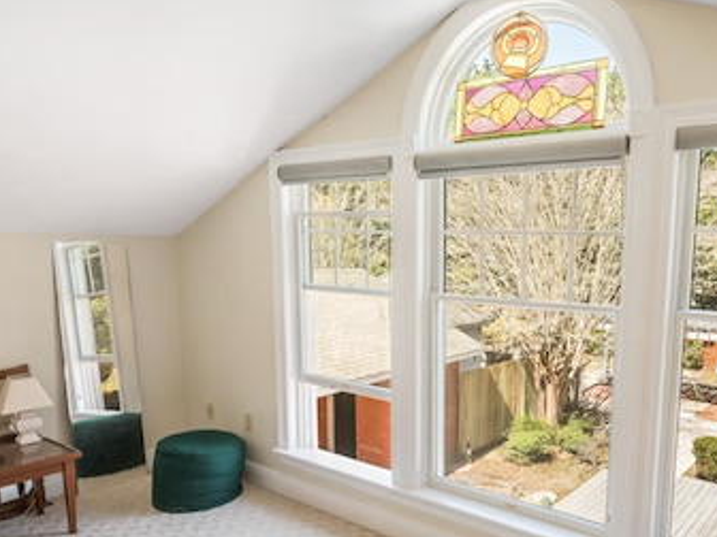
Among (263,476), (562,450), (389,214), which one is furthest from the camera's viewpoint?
(263,476)

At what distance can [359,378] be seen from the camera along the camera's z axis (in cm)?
347

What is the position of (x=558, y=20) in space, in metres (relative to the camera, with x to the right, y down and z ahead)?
(0.86, -1.05, 2.58)

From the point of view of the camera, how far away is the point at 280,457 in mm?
3750

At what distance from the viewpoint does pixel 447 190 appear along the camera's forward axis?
9.84 feet

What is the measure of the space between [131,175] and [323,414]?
1670 millimetres

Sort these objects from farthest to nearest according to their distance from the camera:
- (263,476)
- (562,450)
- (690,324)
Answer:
1. (263,476)
2. (562,450)
3. (690,324)

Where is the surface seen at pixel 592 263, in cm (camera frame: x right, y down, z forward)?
(100, -2, 247)

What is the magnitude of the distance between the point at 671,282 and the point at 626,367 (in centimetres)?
38

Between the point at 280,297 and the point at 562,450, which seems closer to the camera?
the point at 562,450

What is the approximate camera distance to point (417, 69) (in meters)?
2.97

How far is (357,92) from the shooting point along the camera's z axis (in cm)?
326

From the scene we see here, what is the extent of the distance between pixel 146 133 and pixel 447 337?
5.61 ft

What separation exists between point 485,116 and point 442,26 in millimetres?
449

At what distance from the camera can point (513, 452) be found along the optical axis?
2798 mm

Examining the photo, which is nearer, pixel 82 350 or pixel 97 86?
pixel 97 86

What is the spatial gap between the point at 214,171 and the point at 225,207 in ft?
1.37

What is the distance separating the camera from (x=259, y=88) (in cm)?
303

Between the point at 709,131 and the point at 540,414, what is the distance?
142cm

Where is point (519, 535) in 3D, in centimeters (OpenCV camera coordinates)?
(72, 120, 252)

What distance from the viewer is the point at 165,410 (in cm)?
440

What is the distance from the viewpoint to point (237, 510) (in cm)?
357

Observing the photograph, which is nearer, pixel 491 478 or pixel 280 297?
pixel 491 478
